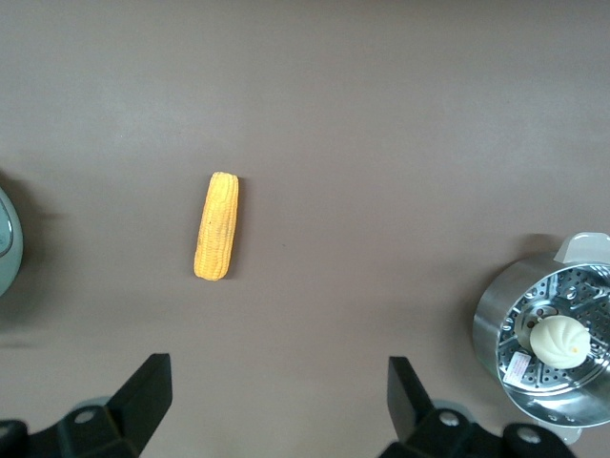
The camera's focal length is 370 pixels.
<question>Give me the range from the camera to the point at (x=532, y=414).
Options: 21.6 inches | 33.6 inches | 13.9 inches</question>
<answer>21.6 inches</answer>
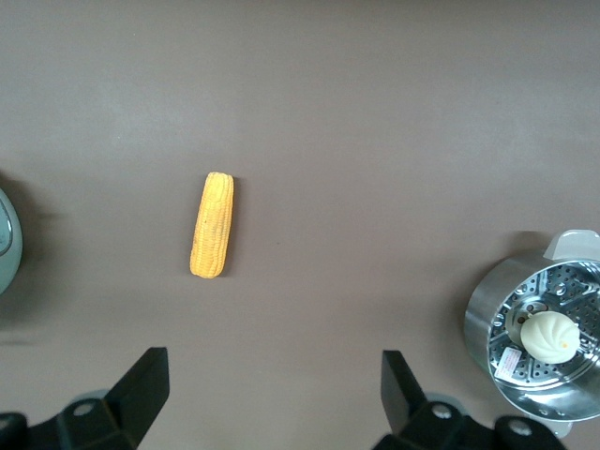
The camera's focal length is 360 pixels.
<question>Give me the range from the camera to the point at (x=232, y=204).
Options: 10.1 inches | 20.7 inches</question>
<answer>20.7 inches</answer>
